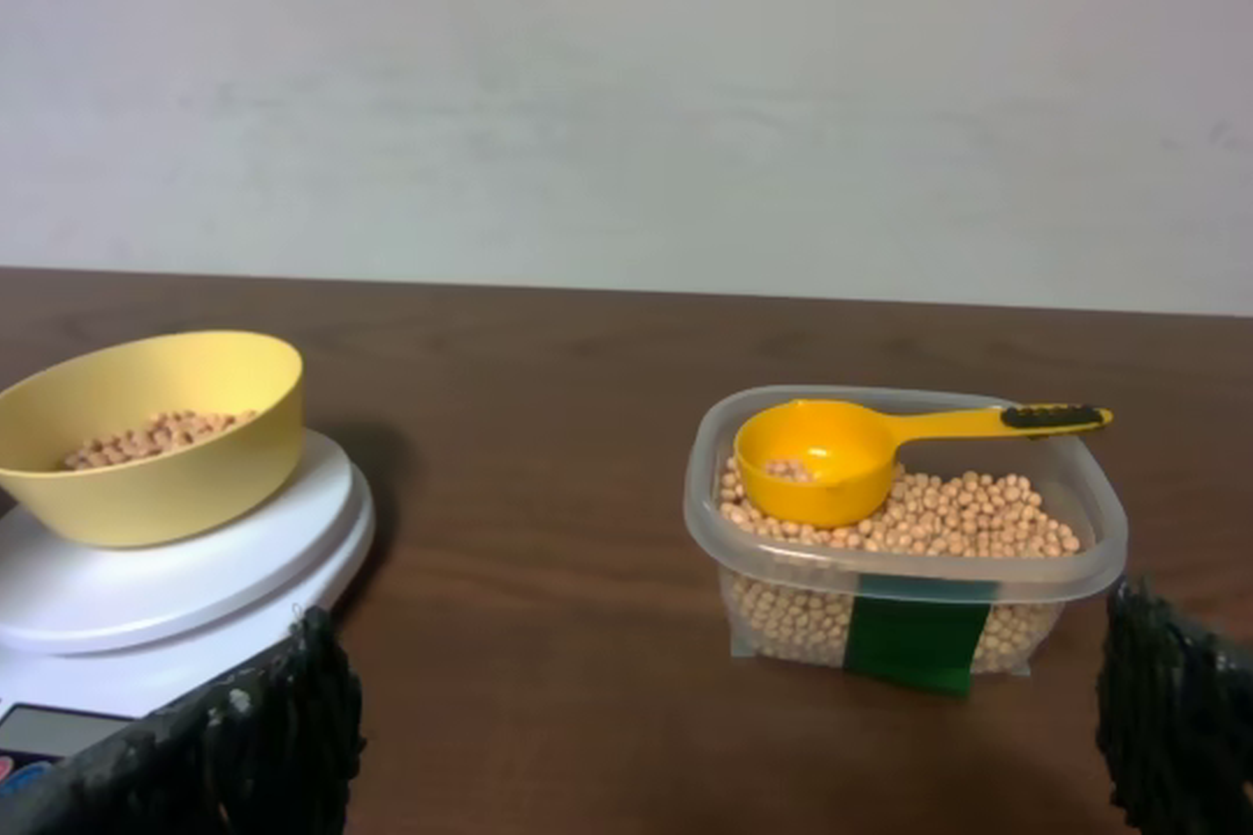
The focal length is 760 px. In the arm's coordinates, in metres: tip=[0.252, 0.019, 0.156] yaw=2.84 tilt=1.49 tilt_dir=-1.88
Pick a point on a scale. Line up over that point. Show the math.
Scale: pixel (107, 627)
Where the gripper would land: below the image
Error right in the image ≈ -0.211 m
Error up in the image ≈ 0.126 m
Image right, in the arm's axes = (cos(yaw), sin(yaw)) = (cos(2.84), sin(2.84)) = (-0.955, 0.297)
Image up, in the arm's axes = (-sin(yaw), cos(yaw)) = (-0.297, -0.955)
Move = error right · image right + error up · image up = -0.211 · (-0.955, 0.297) + 0.126 · (-0.297, -0.955) = (0.164, -0.183) m
Goal = tip + move = (0.252, 0.019) + (0.164, -0.183) = (0.416, -0.164) m
Distance to move = √(0.164² + (-0.183)²) = 0.246 m
Lined up to begin with (within 0.02 m)? 0.246 ≥ 0.02, so no
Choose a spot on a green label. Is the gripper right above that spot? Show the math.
Green label: pixel (913, 639)
Where the gripper would land: below the image
Error right in the image ≈ 0.074 m
Error up in the image ≈ 0.131 m
Image right, in the arm's axes = (cos(yaw), sin(yaw)) = (cos(2.84), sin(2.84)) = (-0.955, 0.297)
Image up, in the arm's axes = (-sin(yaw), cos(yaw)) = (-0.297, -0.955)
Move = error right · image right + error up · image up = 0.074 · (-0.955, 0.297) + 0.131 · (-0.297, -0.955) = (-0.110, -0.103) m
Goal = tip + move = (0.252, 0.019) + (-0.110, -0.103) = (0.142, -0.084) m
Distance to move = √((-0.110)² + (-0.103)²) = 0.151 m
Lined up (within 0.02 m)? 0.151 ≥ 0.02, so no
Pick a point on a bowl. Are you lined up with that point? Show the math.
Bowl: pixel (154, 499)
Where the gripper would land: below the image
Error right in the image ≈ -0.206 m
Error up in the image ≈ 0.159 m
Image right, in the arm's axes = (cos(yaw), sin(yaw)) = (cos(2.84), sin(2.84)) = (-0.955, 0.297)
Image up, in the arm's axes = (-sin(yaw), cos(yaw)) = (-0.297, -0.955)
Move = error right · image right + error up · image up = -0.206 · (-0.955, 0.297) + 0.159 · (-0.297, -0.955) = (0.150, -0.213) m
Goal = tip + move = (0.252, 0.019) + (0.150, -0.213) = (0.402, -0.194) m
Distance to move = √(0.150² + (-0.213)²) = 0.261 m
Lined up (within 0.02 m)? 0.261 ≥ 0.02, so no
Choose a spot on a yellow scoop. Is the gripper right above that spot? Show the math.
Yellow scoop: pixel (831, 439)
Where the gripper would land: below the image
Error right in the image ≈ 0.053 m
Error up in the image ≈ 0.213 m
Image right, in the arm's axes = (cos(yaw), sin(yaw)) = (cos(2.84), sin(2.84)) = (-0.955, 0.297)
Image up, in the arm's axes = (-sin(yaw), cos(yaw)) = (-0.297, -0.955)
Move = error right · image right + error up · image up = 0.053 · (-0.955, 0.297) + 0.213 · (-0.297, -0.955) = (-0.114, -0.188) m
Goal = tip + move = (0.252, 0.019) + (-0.114, -0.188) = (0.138, -0.169) m
Distance to move = √((-0.114)² + (-0.188)²) = 0.220 m
Lined up (within 0.02 m)? 0.220 ≥ 0.02, so no
